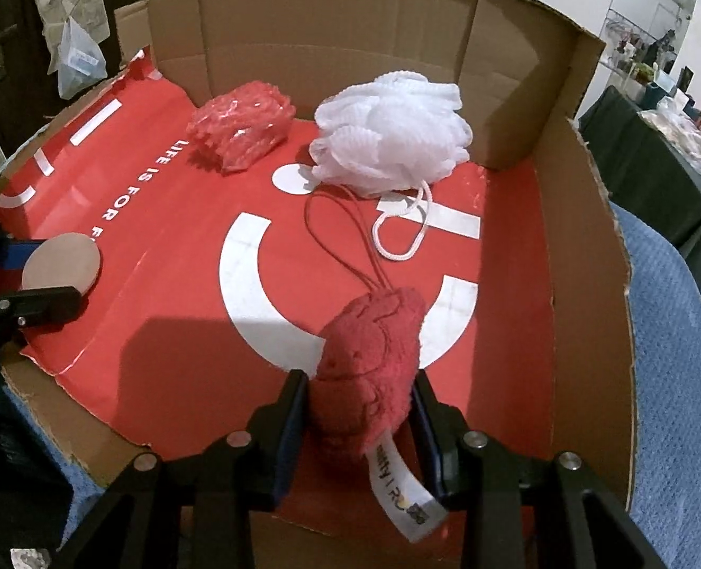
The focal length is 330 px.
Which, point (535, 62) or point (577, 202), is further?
point (535, 62)

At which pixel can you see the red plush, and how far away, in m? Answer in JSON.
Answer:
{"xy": [370, 364], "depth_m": 0.102}

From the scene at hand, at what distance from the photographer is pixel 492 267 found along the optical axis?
0.166 meters

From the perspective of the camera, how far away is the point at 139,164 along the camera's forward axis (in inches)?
8.19

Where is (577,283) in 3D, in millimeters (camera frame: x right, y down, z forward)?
(90, -1, 107)

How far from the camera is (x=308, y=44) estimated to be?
0.617 feet

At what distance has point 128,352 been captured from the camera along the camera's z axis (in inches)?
4.92

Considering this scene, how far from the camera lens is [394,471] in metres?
0.071

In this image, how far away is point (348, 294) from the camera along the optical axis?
154 millimetres

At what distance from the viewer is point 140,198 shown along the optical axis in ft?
0.609

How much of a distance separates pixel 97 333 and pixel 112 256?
5.1 centimetres

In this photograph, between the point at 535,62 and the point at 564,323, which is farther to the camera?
the point at 535,62

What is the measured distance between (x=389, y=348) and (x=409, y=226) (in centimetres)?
9.6

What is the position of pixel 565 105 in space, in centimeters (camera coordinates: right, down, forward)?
(13.4, -11.4, 14.7)

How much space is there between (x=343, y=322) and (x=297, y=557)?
90 millimetres

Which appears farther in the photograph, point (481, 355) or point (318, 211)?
point (318, 211)

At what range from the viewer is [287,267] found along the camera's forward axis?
0.159 metres

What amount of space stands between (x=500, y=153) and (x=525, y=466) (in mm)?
215
